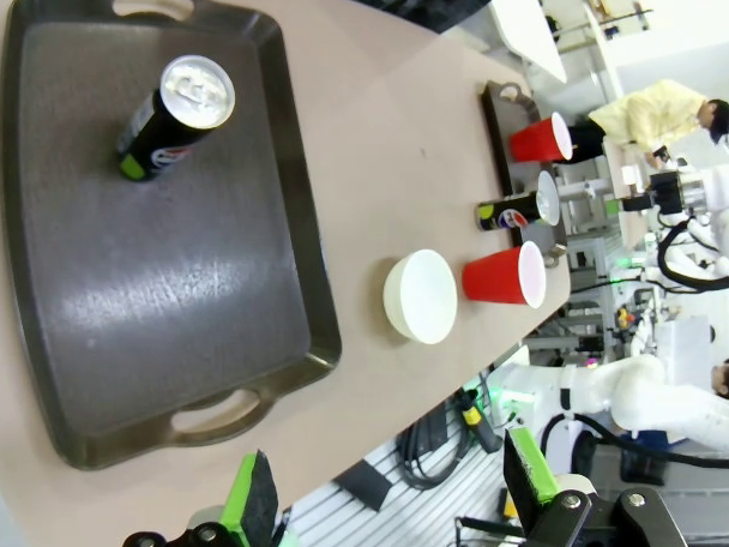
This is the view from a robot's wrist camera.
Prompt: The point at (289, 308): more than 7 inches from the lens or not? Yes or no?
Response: Yes.

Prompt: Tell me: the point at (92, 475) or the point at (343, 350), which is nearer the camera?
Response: The point at (92, 475).

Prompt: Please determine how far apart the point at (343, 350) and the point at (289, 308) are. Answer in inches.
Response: 4 inches.

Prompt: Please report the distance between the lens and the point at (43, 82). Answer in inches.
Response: 10 inches.

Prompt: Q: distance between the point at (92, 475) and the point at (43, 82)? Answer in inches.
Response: 13 inches.

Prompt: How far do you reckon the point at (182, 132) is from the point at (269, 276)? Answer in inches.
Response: 8 inches.

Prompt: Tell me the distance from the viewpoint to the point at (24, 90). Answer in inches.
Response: 10 inches.

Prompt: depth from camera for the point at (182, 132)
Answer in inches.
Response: 10 inches.

